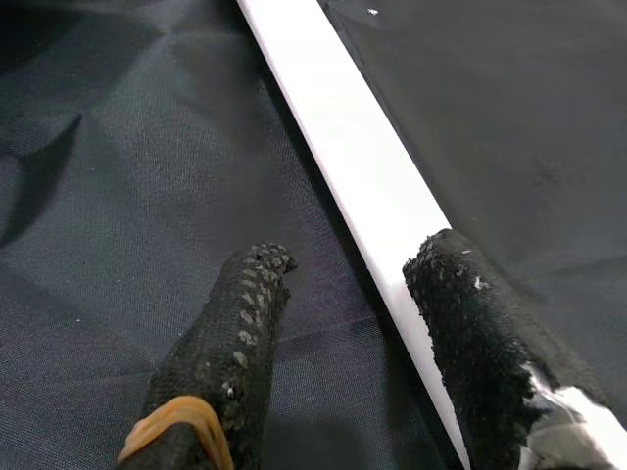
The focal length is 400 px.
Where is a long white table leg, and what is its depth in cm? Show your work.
Pixel: (343, 166)
Opposite edges: (352, 235), (432, 196)
Span in the image = √((432 − 352)² + (235 − 196)²) = 89 px
Physical span ≈ 3.0 cm
Distance = focal length × physical span ÷ span in the image = 400 × 3.0 ÷ 89 = 13.5 cm
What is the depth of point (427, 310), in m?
0.086
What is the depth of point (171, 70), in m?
0.170
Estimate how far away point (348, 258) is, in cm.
13.9
